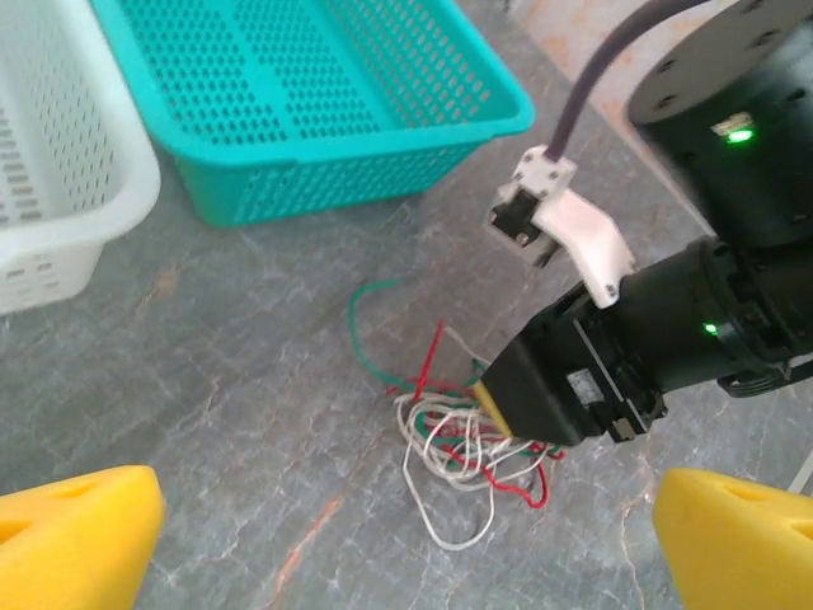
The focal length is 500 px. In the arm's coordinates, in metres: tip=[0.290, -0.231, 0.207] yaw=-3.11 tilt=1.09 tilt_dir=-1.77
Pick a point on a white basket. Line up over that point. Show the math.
White basket: at (80, 178)
Going straight down, the gripper lands at: (256, 581)
Gap right in the image ≈ -0.130 m
Gap up in the image ≈ 0.184 m
Image right, in the arm's axes = (cos(yaw), sin(yaw)) = (cos(-3.11), sin(-3.11)) = (-1.000, -0.032)
Image up, in the arm's axes = (-sin(yaw), cos(yaw)) = (0.032, -1.000)
Move = gap right × image right + gap up × image up = -0.130 × (-1.000, -0.032) + 0.184 × (0.032, -1.000) = (0.136, -0.180) m
New position = tip + move = (0.290, -0.231) + (0.136, -0.180) = (0.426, -0.411) m
Length of the move = √(0.136² + (-0.180)²) = 0.226 m
Lined up already (within 0.02 m)? 0.226 ≥ 0.02, so no
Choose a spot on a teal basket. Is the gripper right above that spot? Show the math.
Teal basket: at (288, 107)
Going straight down, the gripper lands at: (256, 581)
Gap right in the image ≈ -0.030 m (measured in the arm's xy plane; from this camera angle, the point appears right of the landing spot)
Gap up in the image ≈ 0.350 m
Image right, in the arm's axes = (cos(yaw), sin(yaw)) = (cos(-3.11), sin(-3.11)) = (-1.000, -0.032)
Image up, in the arm's axes = (-sin(yaw), cos(yaw)) = (0.032, -1.000)
Move = gap right × image right + gap up × image up = -0.030 × (-1.000, -0.032) + 0.350 × (0.032, -1.000) = (0.041, -0.349) m
New position = tip + move = (0.290, -0.231) + (0.041, -0.349) = (0.331, -0.580) m
Length of the move = √(0.041² + (-0.349)²) = 0.351 m
Lined up (within 0.02 m)? 0.351 ≥ 0.02, so no
